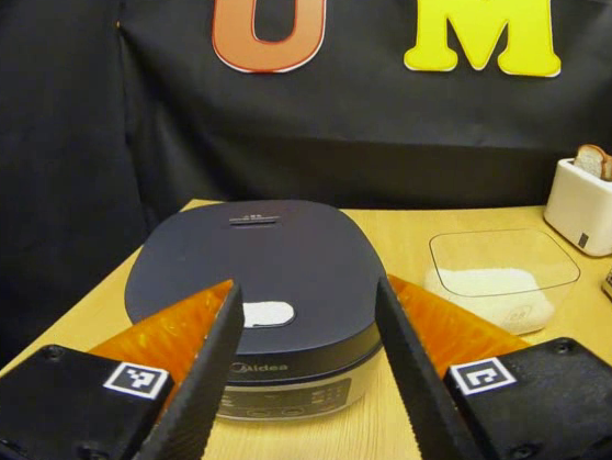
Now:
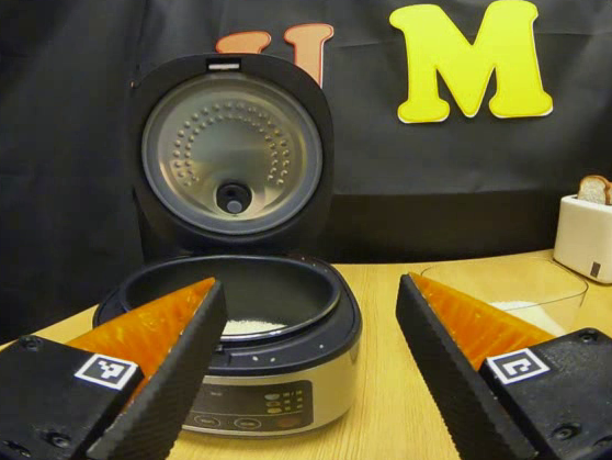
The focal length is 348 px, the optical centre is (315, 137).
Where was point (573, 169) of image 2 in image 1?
[574, 133]
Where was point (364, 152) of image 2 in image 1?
[367, 96]
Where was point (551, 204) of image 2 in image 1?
[548, 163]
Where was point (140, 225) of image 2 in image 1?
[136, 170]
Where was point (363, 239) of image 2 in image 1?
[366, 186]
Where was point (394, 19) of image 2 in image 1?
out of view
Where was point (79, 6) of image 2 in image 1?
out of view
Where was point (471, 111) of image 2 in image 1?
[479, 64]
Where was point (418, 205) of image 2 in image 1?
[418, 155]
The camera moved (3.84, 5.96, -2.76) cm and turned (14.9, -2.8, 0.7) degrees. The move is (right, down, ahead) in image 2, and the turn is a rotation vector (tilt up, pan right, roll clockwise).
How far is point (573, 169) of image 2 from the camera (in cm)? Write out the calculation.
Same point in image 1: (574, 133)
Lens distortion: too large to triangulate
Estimated depth ~ 58.4 cm
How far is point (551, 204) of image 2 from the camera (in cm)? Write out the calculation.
Same point in image 1: (548, 163)
Lens distortion: too large to triangulate
Estimated depth ~ 61.0 cm
